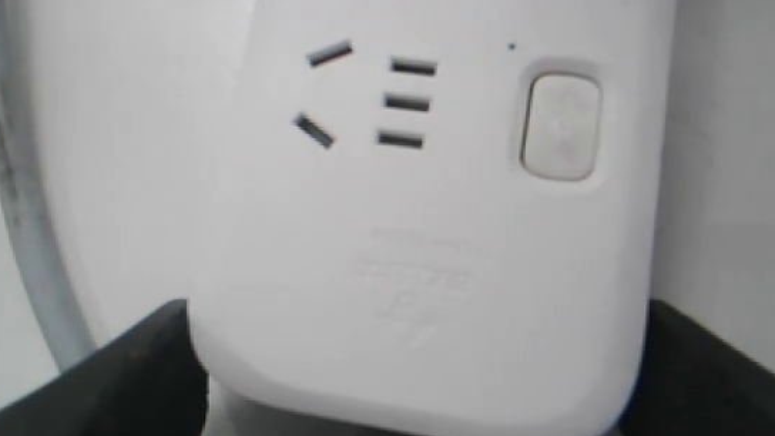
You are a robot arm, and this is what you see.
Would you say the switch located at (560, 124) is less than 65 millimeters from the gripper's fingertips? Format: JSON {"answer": true}
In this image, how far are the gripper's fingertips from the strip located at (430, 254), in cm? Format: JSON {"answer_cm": 3.4}
